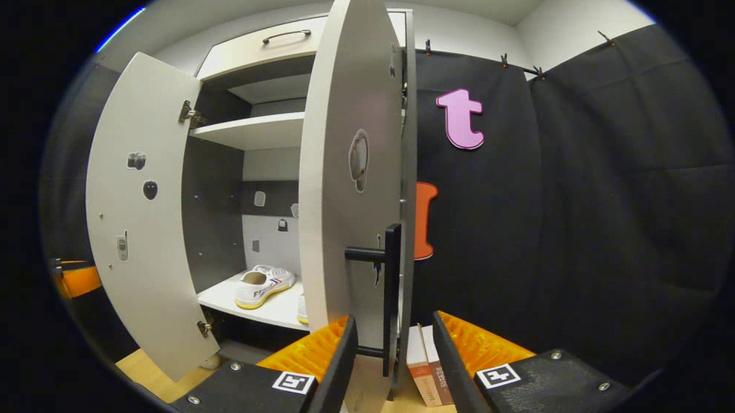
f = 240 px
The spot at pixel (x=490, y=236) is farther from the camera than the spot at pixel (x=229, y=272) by 124 millimetres.
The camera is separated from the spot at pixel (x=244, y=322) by 633 millimetres.
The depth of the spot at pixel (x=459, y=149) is 736 millimetres.
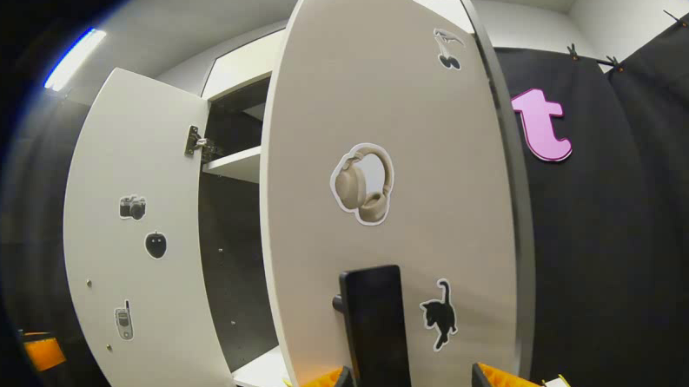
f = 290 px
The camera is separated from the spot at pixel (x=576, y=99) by 604 millimetres.
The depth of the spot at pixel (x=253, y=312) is 547 millimetres.
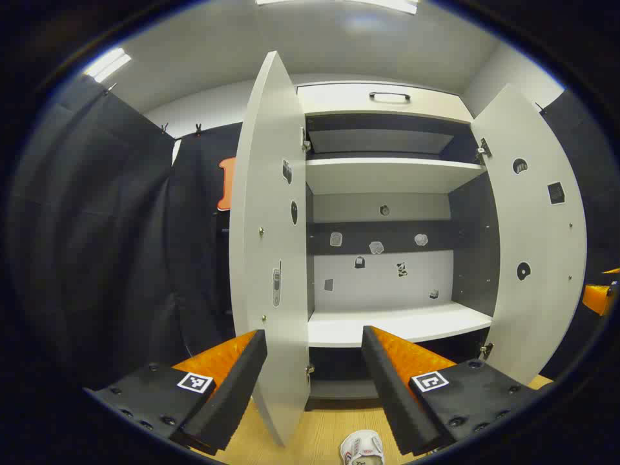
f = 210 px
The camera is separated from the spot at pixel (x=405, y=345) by 103 millimetres.
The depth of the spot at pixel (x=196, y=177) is 1021 millimetres.
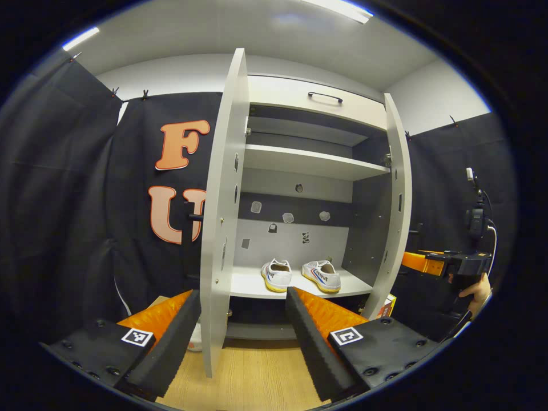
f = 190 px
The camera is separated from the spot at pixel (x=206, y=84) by 933 millimetres.
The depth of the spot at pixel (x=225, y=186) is 248 millimetres.
